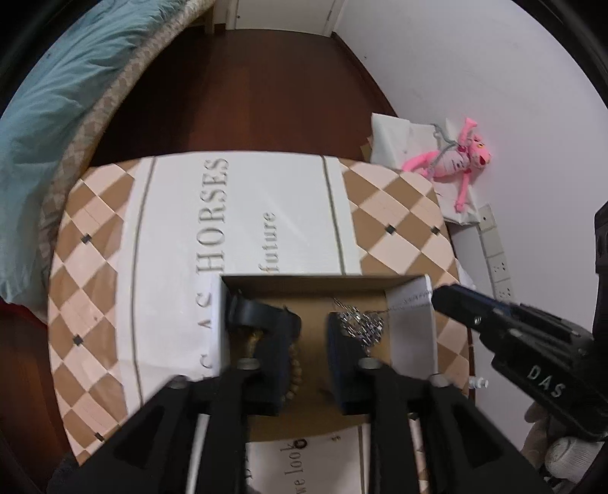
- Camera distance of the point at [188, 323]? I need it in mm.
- Measured from the camera, the point at [188, 323] is 195 mm away.
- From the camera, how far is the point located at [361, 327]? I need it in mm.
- The picture puts the point located at [361, 327] at a depth of 229 mm.
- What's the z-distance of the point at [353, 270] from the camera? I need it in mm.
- The point at [353, 270] is at a depth of 250 mm.
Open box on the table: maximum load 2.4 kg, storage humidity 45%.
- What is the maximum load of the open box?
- The open box has a maximum load of 2.4 kg.
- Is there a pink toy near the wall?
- Yes, a pink toy is there.
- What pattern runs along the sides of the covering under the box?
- Brown and cream diamonds
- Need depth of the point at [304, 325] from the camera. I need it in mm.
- From where the picture was taken, the point at [304, 325] is about 219 mm away.
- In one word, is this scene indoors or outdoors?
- Indoors
